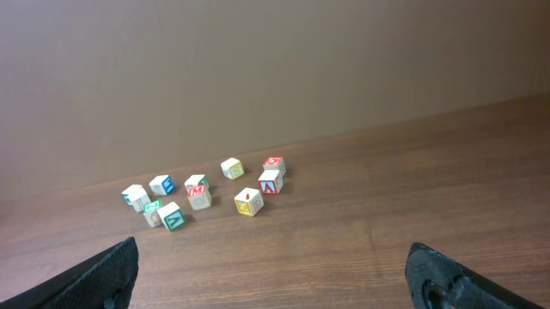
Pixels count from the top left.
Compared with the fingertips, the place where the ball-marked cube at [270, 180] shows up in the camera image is higher.
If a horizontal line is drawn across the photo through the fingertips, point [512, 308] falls below it.
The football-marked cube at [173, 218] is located 387 mm from the end effector's fingertips.
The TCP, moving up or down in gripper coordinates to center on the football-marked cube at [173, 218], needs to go 206 mm down.
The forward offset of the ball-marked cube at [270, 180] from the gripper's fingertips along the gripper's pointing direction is 326 mm.
